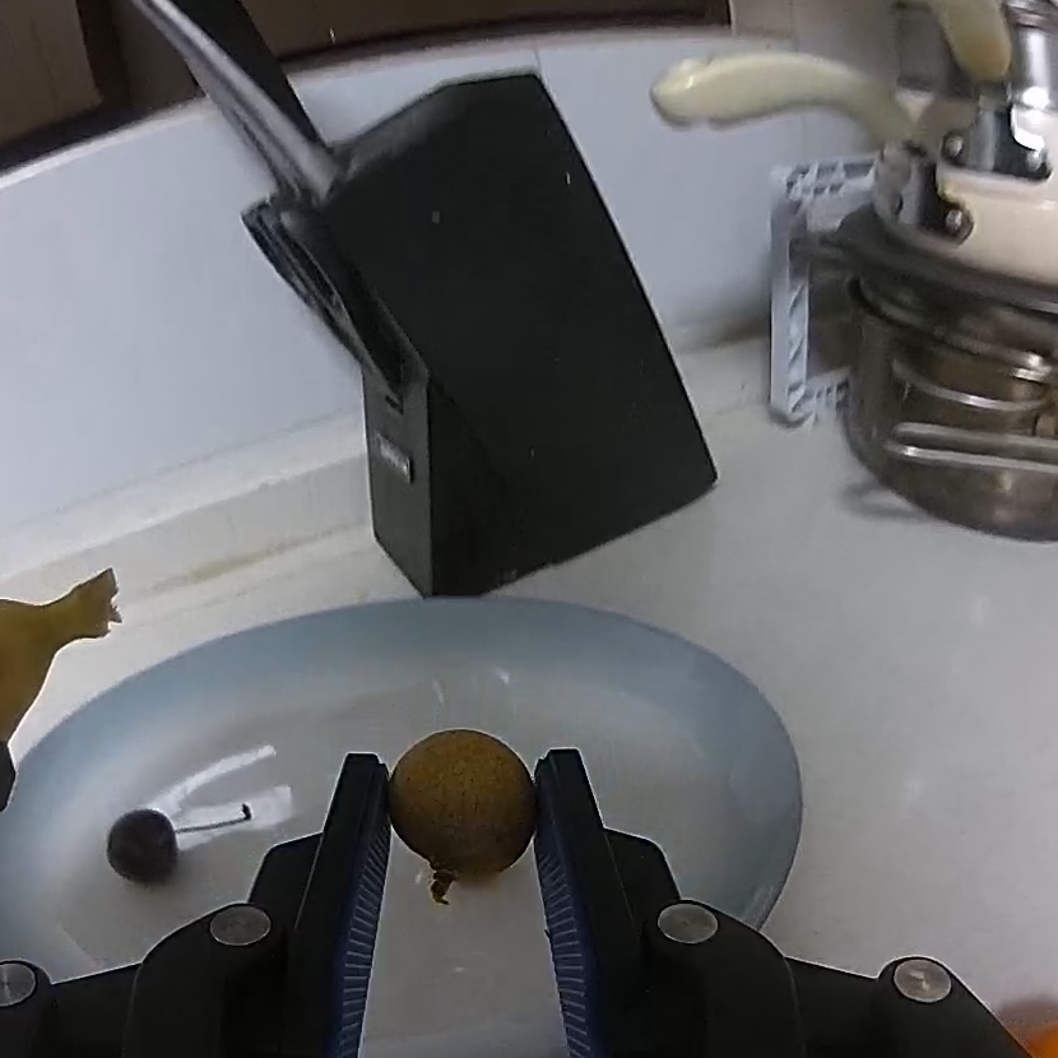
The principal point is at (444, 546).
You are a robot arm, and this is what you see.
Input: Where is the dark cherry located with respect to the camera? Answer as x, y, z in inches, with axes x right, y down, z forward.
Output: (-4.6, 3.9, 10.0)
